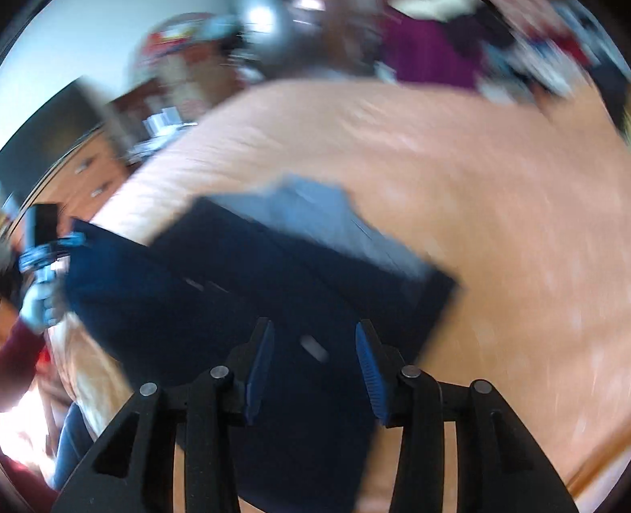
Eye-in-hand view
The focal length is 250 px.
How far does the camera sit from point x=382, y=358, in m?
0.085m
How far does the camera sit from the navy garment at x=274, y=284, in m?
0.346m
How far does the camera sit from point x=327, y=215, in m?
0.420m
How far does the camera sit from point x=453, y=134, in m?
0.566m
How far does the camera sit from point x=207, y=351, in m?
0.297m
